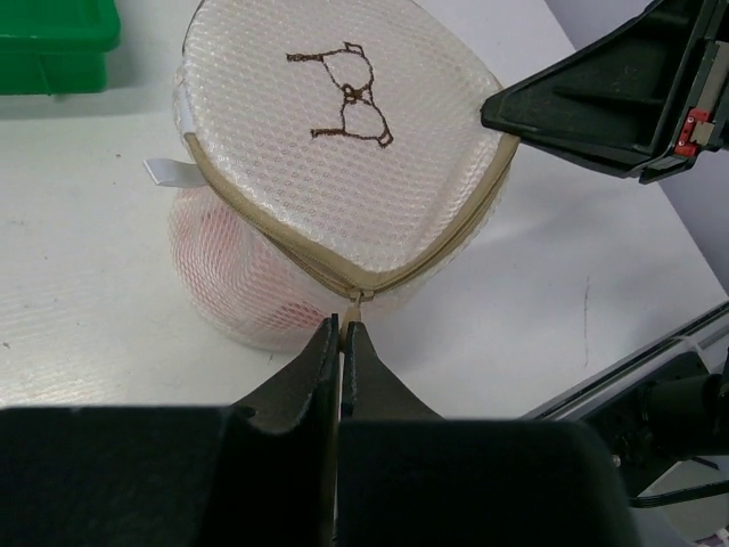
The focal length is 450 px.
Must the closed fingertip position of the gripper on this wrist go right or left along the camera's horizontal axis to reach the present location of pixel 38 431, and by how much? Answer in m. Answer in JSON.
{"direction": "left", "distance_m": 0.018}

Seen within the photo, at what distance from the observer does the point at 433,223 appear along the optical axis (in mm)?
181

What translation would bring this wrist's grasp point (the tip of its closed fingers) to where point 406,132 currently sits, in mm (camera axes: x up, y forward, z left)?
(81, 47, -25)

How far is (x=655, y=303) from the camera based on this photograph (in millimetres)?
477

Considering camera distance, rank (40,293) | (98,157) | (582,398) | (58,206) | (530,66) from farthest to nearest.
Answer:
(530,66), (582,398), (98,157), (58,206), (40,293)

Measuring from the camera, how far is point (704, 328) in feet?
1.599

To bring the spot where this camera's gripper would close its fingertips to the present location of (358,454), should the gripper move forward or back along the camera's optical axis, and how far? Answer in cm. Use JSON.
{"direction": "back", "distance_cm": 11.8}

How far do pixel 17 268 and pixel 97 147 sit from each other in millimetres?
99

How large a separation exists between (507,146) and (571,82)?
43 mm

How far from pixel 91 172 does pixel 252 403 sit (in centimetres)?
29.2

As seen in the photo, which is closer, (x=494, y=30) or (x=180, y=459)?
(x=180, y=459)

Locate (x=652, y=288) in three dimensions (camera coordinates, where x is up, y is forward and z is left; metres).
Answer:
(-0.014, 0.484, -0.317)

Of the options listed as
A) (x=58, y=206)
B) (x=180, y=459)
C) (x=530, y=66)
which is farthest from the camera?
(x=530, y=66)

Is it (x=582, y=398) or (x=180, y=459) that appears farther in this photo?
(x=582, y=398)

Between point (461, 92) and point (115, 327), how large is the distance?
0.241m

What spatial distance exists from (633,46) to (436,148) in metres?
0.107

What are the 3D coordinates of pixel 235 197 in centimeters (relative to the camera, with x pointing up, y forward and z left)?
(2.8, 15.8, 4.5)

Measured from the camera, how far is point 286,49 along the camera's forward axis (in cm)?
18.6

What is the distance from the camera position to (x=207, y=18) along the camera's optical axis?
0.177 m

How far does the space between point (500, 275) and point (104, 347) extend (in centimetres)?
31.7

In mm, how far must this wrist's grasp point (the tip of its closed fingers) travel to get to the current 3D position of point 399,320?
203

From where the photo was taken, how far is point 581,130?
0.212 m

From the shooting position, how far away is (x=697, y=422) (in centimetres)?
34.6

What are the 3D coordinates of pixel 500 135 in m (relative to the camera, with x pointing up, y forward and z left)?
(0.070, 0.221, -0.068)

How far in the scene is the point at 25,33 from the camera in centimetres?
25.7

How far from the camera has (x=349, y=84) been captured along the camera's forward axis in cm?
19.3

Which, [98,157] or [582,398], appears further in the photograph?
[582,398]
